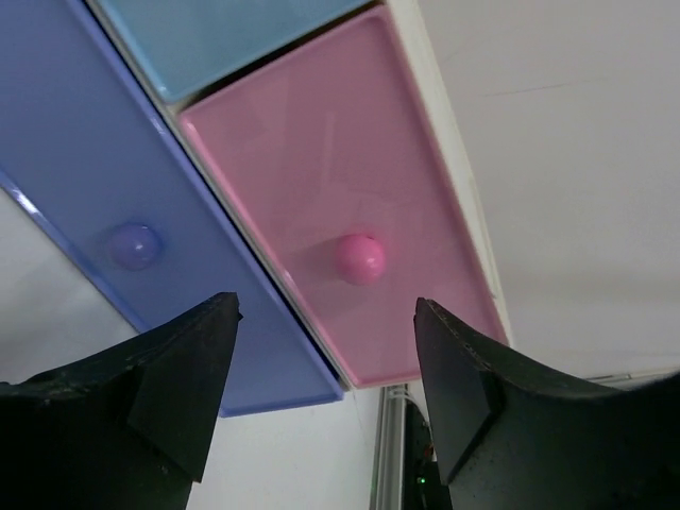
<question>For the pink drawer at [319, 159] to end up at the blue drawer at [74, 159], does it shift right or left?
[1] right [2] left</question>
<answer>2</answer>
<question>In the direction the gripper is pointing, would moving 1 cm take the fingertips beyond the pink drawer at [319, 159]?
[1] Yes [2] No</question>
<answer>2</answer>
